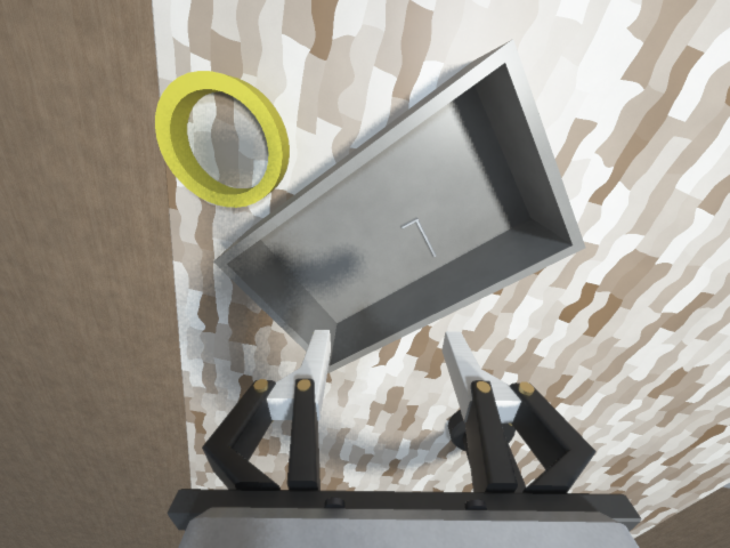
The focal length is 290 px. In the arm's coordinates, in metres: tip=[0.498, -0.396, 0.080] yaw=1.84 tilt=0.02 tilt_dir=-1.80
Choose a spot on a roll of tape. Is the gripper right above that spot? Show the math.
Roll of tape: pixel (181, 151)
Going straight down, the gripper lands at: (379, 223)
Gap right in the image ≈ -0.166 m
Gap up in the image ≈ 0.063 m
Image right, in the arm's axes = (cos(yaw), sin(yaw)) = (cos(1.84), sin(1.84)) = (-0.266, 0.964)
Image up, in the arm's axes = (-sin(yaw), cos(yaw)) = (-0.964, -0.266)
Move = gap right × image right + gap up × image up = -0.166 × (-0.266, 0.964) + 0.063 × (-0.964, -0.266) = (-0.017, -0.177) m
New position = tip + move = (0.498, -0.396) + (-0.017, -0.177) = (0.481, -0.573) m
Length of the move = √((-0.017)² + (-0.177)²) = 0.178 m
Lined up (within 0.02 m)? 0.178 ≥ 0.02, so no
